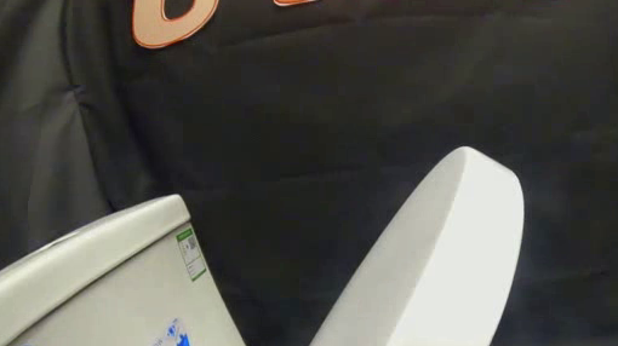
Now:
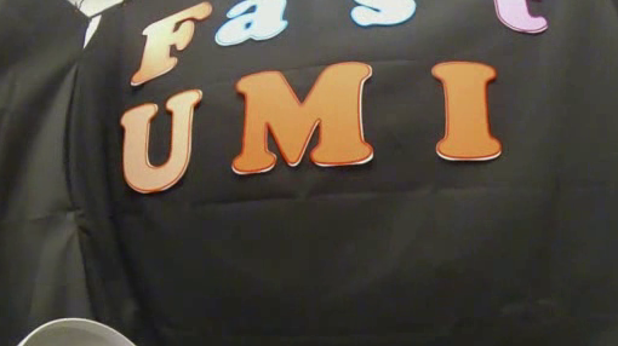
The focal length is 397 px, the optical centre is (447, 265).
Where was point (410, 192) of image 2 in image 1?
[479, 17]
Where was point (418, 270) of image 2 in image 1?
[491, 97]
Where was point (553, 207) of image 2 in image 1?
out of view
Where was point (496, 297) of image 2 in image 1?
[570, 129]
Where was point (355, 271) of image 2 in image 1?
[422, 98]
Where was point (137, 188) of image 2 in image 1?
[151, 45]
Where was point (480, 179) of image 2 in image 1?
[550, 12]
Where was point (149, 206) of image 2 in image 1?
[166, 60]
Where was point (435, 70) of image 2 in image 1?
out of view
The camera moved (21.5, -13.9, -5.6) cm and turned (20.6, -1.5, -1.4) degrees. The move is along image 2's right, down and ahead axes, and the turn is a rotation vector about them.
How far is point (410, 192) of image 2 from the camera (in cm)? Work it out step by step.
In image 1: (479, 17)
Lens distortion: too large to triangulate
Estimated depth ≈ 102.6 cm
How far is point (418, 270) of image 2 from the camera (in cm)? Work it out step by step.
In image 1: (491, 97)
Lens distortion: too large to triangulate
Estimated depth ≈ 104.0 cm
